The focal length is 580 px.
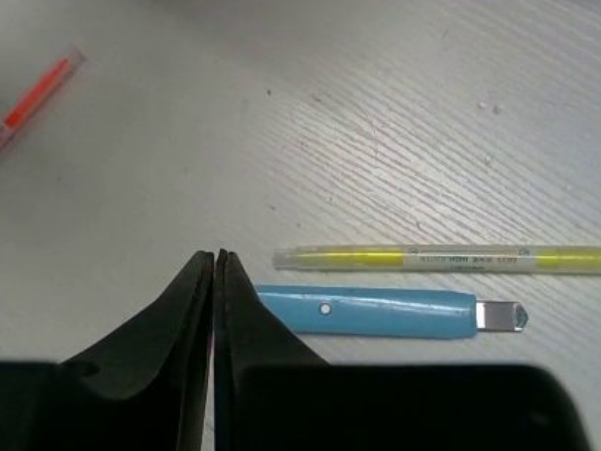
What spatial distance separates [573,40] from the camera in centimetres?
24.1

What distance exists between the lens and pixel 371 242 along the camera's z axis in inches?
9.51

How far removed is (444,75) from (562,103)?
0.05 meters

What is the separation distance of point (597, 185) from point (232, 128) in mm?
150

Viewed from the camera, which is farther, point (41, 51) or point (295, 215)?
point (41, 51)

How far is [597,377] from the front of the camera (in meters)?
0.22

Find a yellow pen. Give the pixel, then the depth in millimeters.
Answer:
(484, 259), 229 millimeters

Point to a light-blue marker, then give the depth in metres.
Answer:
(386, 312), 0.229 metres

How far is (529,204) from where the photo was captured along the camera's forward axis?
0.765ft

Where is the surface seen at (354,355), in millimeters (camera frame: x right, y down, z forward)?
(21, 52, 234)

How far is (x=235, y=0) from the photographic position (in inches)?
10.72

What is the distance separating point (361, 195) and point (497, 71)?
3.00 inches

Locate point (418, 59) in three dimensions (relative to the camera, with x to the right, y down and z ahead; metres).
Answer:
(0.051, -0.072, 0.251)

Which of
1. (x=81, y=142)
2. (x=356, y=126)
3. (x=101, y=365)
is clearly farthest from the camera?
(x=81, y=142)

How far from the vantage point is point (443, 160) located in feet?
0.79

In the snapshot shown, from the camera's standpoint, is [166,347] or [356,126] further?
[356,126]

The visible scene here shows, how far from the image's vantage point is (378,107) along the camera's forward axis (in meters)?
0.25

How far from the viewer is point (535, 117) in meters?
0.24

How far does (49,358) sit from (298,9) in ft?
0.66
